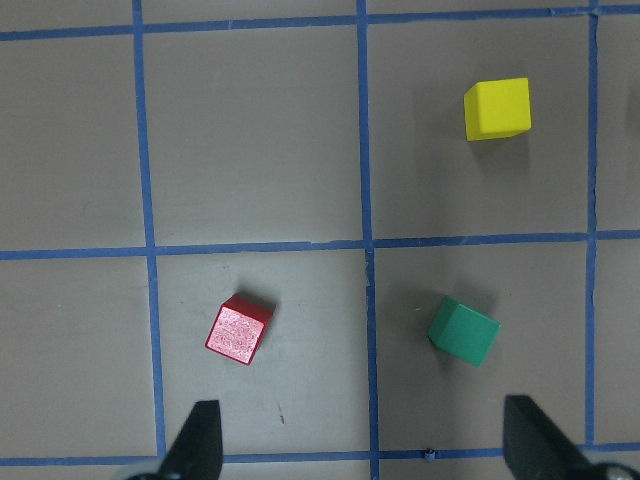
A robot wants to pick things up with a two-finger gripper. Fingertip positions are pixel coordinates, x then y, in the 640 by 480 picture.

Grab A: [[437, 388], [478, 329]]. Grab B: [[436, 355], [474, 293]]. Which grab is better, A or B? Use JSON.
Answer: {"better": "B", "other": "finger_hits_object"}

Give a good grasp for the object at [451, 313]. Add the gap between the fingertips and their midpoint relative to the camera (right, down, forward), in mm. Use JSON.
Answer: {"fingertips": [[439, 362], [478, 290]], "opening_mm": 88, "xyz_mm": [144, 94, 493]}

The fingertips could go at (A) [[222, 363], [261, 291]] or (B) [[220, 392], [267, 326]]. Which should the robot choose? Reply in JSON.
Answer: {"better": "A", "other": "finger_hits_object"}

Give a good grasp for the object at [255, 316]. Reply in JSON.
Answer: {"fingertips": [[210, 313], [272, 340]]}

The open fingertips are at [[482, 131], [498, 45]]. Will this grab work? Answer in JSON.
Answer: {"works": false, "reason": "finger_hits_object"}

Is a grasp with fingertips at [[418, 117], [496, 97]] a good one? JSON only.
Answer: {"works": false, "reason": "finger_hits_object"}

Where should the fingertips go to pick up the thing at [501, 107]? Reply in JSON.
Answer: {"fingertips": [[453, 114], [532, 110]]}

